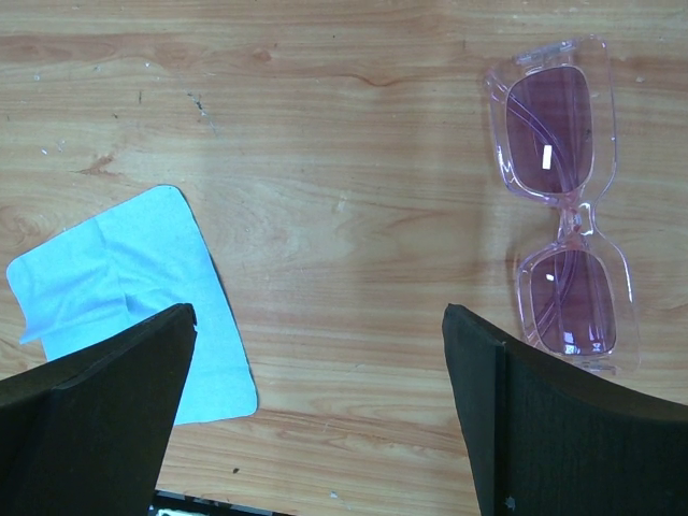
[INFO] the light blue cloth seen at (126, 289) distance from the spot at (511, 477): 237 millimeters
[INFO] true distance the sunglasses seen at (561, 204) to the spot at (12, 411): 219 millimeters
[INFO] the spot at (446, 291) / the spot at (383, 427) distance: 85 millimeters
